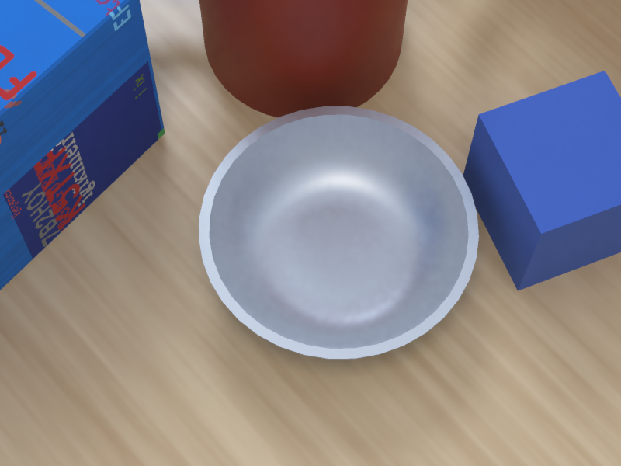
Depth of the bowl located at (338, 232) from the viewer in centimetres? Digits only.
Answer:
38.6
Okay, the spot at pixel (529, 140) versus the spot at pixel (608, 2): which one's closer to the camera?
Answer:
spot at pixel (529, 140)
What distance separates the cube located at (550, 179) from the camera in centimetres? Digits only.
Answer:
35.2
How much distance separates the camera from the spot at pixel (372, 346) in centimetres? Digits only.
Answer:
35.0
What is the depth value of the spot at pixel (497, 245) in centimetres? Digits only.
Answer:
38.6
